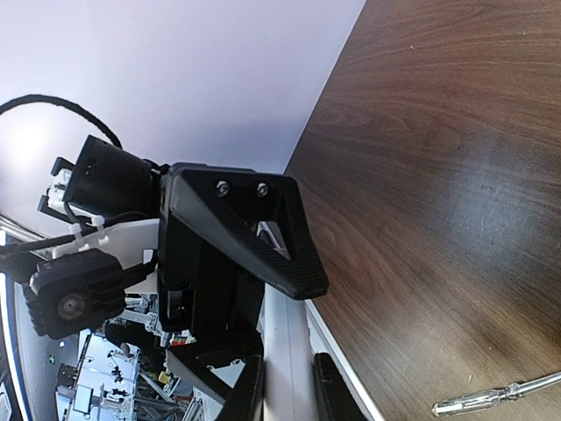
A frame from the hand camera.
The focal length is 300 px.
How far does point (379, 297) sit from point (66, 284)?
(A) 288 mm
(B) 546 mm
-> A
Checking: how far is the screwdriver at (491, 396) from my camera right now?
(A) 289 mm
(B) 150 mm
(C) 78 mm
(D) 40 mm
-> B
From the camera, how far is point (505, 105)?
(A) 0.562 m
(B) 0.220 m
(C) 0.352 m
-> B
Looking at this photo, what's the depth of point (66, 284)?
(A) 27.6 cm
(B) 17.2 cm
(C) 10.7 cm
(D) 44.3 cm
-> C
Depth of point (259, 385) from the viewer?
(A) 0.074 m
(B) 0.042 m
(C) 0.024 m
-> A
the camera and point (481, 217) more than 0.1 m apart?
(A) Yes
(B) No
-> A
